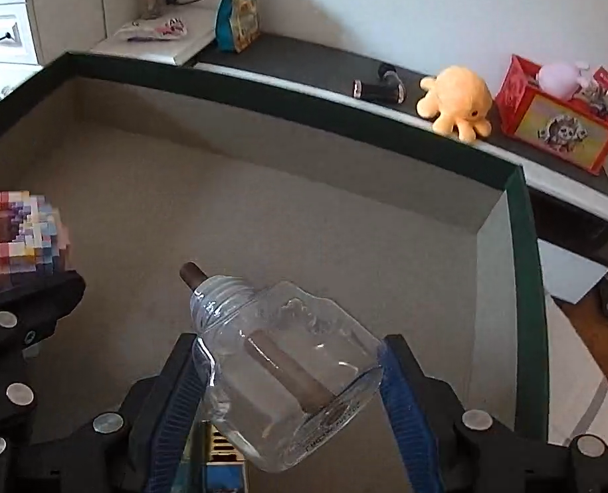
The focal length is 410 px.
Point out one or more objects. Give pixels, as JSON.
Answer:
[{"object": "clear wick bottle", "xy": [289, 372]}]

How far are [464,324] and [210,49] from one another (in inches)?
40.96

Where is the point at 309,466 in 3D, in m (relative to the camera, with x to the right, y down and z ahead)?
(0.003, 0.081, 0.136)

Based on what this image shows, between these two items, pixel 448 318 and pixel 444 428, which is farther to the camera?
pixel 448 318

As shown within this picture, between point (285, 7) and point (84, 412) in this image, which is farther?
point (285, 7)

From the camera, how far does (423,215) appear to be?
0.229 metres

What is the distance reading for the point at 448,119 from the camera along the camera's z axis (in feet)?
2.872

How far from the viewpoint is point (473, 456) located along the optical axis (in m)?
0.068

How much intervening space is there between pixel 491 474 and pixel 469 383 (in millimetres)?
117

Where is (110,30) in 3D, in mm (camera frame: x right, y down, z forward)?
(-536, -605, 939)

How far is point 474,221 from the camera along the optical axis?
221 mm

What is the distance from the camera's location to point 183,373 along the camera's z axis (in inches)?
3.70

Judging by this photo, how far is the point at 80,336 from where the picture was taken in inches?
6.06

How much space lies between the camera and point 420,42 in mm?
1032

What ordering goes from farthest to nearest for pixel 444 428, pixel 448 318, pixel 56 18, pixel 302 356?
pixel 56 18 → pixel 448 318 → pixel 302 356 → pixel 444 428

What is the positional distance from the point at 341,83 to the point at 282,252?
863 millimetres

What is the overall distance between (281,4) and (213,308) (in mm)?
1180

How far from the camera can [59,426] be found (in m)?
0.127
